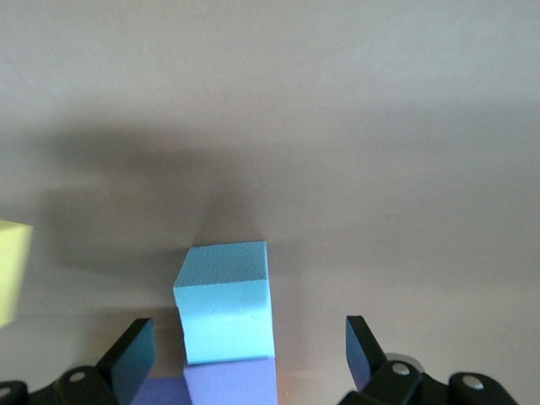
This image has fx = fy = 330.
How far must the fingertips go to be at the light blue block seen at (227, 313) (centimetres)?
4.7 cm
